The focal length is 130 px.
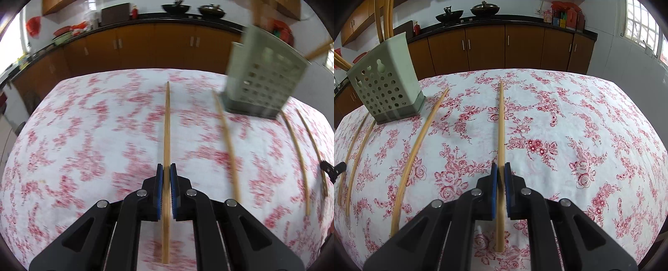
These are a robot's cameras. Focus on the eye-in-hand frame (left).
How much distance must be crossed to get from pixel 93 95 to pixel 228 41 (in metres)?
1.311

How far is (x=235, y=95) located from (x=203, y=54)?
1.185 m

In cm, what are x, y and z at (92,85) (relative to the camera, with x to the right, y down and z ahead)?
(-16.3, -11.1, 23.5)

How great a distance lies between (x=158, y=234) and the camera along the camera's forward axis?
88 mm

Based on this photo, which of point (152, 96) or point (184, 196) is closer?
point (184, 196)

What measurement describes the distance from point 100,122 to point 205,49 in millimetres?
1263

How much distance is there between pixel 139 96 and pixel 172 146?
10.8 centimetres

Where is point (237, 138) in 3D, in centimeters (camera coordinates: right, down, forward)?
(9.5, 0.5, 15.5)

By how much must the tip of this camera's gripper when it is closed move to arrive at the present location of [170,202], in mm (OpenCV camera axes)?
(4, 27, -22)

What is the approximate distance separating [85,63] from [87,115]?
4.791 feet

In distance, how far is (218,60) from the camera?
1083mm

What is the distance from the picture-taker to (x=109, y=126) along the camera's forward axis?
164mm

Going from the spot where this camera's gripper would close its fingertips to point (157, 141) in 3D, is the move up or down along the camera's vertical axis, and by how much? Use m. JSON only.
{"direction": "up", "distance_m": 0.028}

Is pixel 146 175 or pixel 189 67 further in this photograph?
pixel 189 67

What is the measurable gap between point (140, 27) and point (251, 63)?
121.4cm

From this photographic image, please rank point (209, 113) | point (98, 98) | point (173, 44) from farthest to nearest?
1. point (173, 44)
2. point (98, 98)
3. point (209, 113)

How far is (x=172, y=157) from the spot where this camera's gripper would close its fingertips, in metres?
0.014

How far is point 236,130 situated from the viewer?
16.4cm

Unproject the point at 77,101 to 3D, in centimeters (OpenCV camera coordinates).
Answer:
(-17.4, -6.6, 20.2)

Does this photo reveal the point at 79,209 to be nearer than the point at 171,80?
Yes

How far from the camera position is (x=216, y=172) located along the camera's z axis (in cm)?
12.7

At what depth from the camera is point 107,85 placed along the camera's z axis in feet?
0.754

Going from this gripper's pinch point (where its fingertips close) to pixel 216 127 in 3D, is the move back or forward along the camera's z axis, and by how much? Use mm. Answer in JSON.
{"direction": "forward", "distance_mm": 36}

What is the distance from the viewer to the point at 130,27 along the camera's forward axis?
85.1cm

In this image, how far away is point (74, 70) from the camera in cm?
113.9

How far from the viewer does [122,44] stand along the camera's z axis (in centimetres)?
97.5

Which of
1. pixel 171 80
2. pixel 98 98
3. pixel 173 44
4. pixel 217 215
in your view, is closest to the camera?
pixel 217 215
